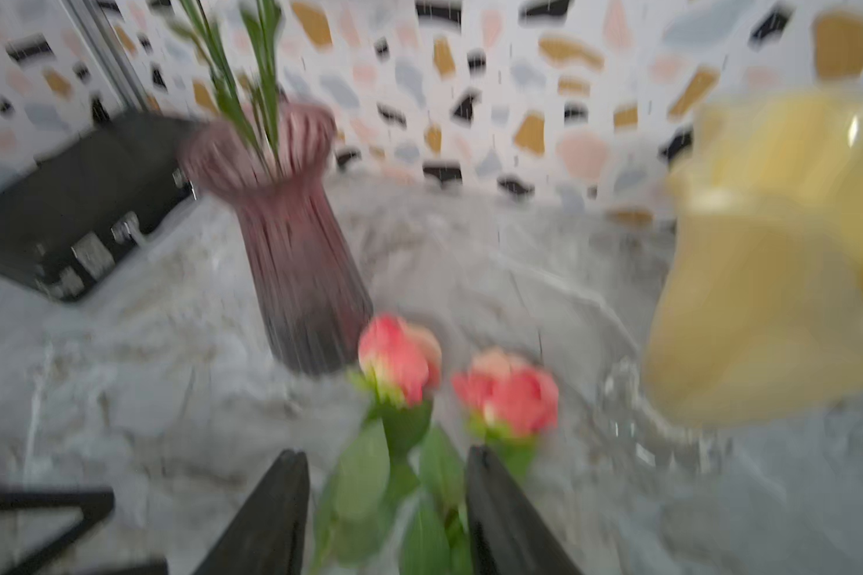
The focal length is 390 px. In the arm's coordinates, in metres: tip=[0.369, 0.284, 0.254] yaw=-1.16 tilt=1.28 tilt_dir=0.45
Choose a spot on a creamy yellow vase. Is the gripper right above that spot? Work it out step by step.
Creamy yellow vase: pixel (793, 261)
Going straight down, the gripper lands: below the image
Gap right in the image ≈ 0.148 m
Gap up in the image ≈ 0.070 m
Image right, in the arm's axes = (cos(yaw), sin(yaw)) = (cos(-1.16), sin(-1.16)) = (0.399, -0.917)
Image up, in the arm's axes = (-sin(yaw), cos(yaw)) = (0.917, 0.399)
Move = gap right × image right + gap up × image up = 0.148 × (0.399, -0.917) + 0.070 × (0.917, 0.399) = (0.123, -0.108) m
New position = tip + move = (0.369, 0.284) + (0.123, -0.108) = (0.492, 0.176) m
Length of the move = √(0.123² + (-0.108)²) = 0.164 m
Lined up (within 0.02 m)? 0.164 ≥ 0.02, so no
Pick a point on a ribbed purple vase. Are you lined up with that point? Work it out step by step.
Ribbed purple vase: pixel (299, 261)
Going straight down, the gripper lands: below the image
Gap right in the image ≈ -0.077 m
Gap up in the image ≈ 0.162 m
Image right, in the arm's axes = (cos(yaw), sin(yaw)) = (cos(-1.16), sin(-1.16)) = (0.399, -0.917)
Image up, in the arm's axes = (-sin(yaw), cos(yaw)) = (0.917, 0.399)
Move = gap right × image right + gap up × image up = -0.077 × (0.399, -0.917) + 0.162 × (0.917, 0.399) = (0.118, 0.135) m
New position = tip + move = (0.369, 0.284) + (0.118, 0.135) = (0.487, 0.419) m
Length of the move = √(0.118² + 0.135²) = 0.179 m
Lined up (within 0.02 m)? 0.179 ≥ 0.02, so no
